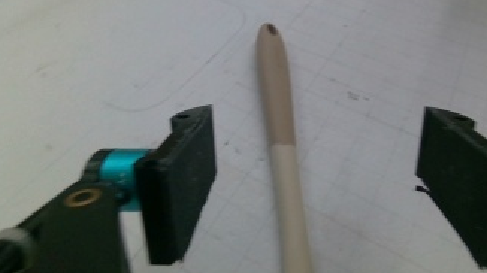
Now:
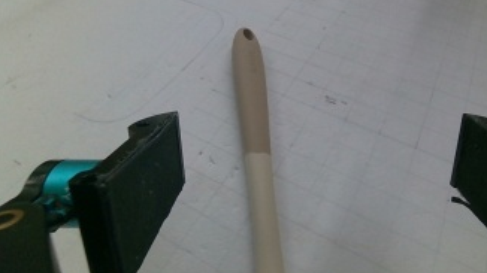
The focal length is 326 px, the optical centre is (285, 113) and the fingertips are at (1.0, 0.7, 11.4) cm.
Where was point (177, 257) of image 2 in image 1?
[205, 243]
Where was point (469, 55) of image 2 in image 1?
out of view
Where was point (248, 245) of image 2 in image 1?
[275, 234]
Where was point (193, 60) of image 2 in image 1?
[217, 53]
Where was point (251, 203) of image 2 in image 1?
[277, 193]
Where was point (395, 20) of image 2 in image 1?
[415, 20]
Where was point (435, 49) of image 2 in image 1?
[456, 50]
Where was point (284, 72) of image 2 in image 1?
[307, 68]
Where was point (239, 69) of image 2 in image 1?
[264, 64]
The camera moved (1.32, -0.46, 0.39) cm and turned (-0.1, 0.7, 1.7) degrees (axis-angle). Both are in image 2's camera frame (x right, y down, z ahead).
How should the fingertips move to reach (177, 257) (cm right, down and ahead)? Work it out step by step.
In image 1: (205, 243)
Lens distortion: small
Corrected for the turn = (205, 243) rotated by (0.1, -0.7, -1.7) degrees = (205, 245)
Shift in x = 205 - 177 = 28 px
Pixels from centre = 205 - 285 = -80 px
Depth = (focal length × move right - pixels from centre × move ahead) / shift = (326 × 1.32 - (-80) × 0.39) / 28 = (430.32 - (-31.2)) / 28 = 461.52 / 28 = 16.5 cm
Right of the camera ≈ -5.6 cm
Down from the camera ≈ 7.4 cm
From the fingertips = (right, down, depth) - fingertips = (-5.6, 7.4, 16.5) - (1.0, 0.7, 11.4) = (-6.6, 6.7, 5.1) cm
Between the fingers? no
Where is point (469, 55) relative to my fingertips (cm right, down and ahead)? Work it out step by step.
In image 1: out of view, so can't triangulate
Estimated depth ≈ 26.6 cm
Right of the camera ≈ 15.2 cm
Down from the camera ≈ -4.8 cm
From the fingertips = (right, down, depth) - fingertips = (15.2, -4.8, 26.6) - (1.0, 0.7, 11.4) = (14.2, -5.5, 15.2) cm
Between the fingers? no
